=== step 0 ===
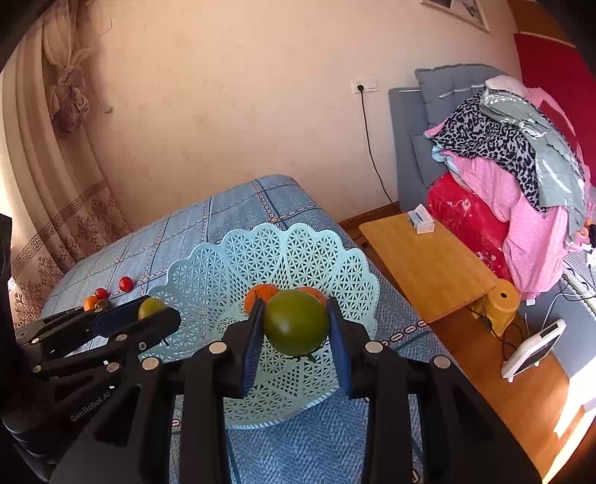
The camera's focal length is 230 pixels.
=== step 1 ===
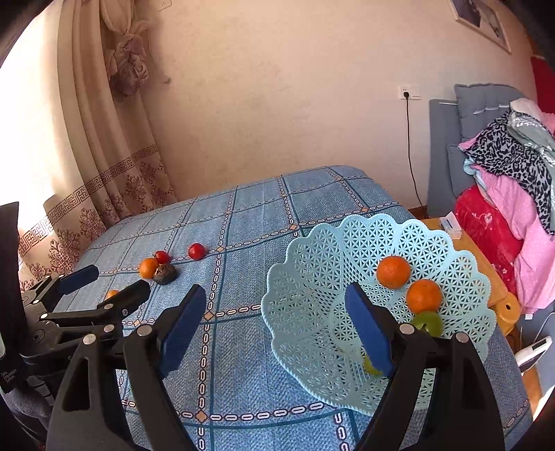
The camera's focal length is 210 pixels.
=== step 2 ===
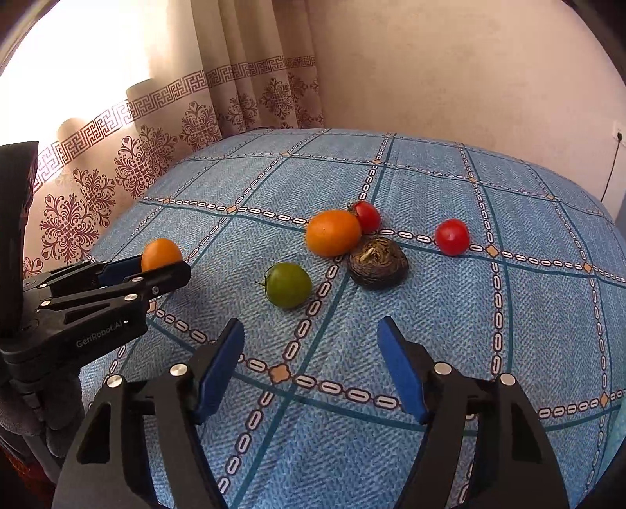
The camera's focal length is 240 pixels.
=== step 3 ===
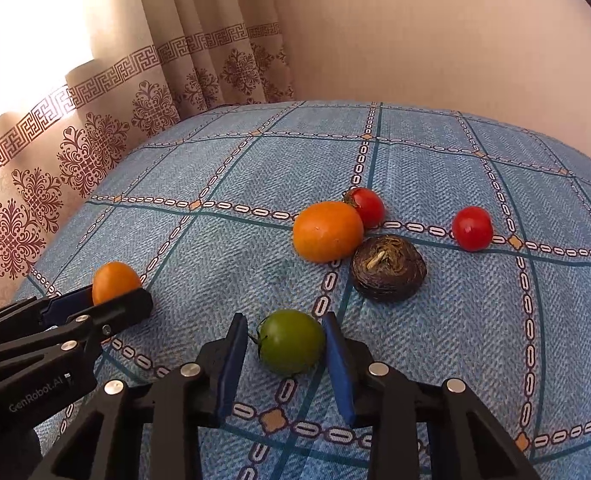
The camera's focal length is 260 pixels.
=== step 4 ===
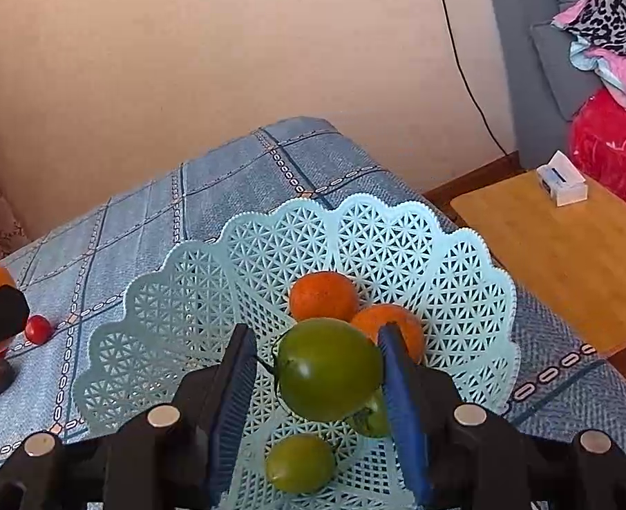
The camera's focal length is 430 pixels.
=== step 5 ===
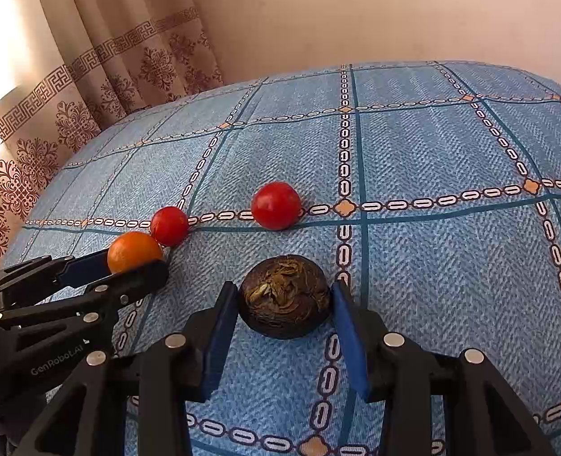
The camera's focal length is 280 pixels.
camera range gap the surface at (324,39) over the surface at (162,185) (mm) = 568
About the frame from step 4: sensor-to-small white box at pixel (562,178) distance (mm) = 900
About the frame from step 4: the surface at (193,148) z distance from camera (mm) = 1200
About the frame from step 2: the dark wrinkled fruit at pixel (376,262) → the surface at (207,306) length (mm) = 123
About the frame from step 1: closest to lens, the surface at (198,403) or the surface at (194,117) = surface at (198,403)
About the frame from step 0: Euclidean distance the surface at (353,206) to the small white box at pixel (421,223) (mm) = 610
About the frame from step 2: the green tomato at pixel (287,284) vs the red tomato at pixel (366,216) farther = red tomato
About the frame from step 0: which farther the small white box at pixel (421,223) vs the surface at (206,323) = small white box at pixel (421,223)
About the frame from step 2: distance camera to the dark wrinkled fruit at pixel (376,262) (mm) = 149
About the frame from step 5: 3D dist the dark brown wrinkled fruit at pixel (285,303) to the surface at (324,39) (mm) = 994
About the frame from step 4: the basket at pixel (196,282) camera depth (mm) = 267
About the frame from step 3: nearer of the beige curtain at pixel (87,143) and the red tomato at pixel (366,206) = red tomato
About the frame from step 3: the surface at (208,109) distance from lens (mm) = 576
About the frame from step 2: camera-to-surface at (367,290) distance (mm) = 159
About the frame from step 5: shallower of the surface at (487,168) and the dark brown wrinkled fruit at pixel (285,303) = dark brown wrinkled fruit at pixel (285,303)
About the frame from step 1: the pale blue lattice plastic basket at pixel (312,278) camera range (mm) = 220
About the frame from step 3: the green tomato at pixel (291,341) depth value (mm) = 100
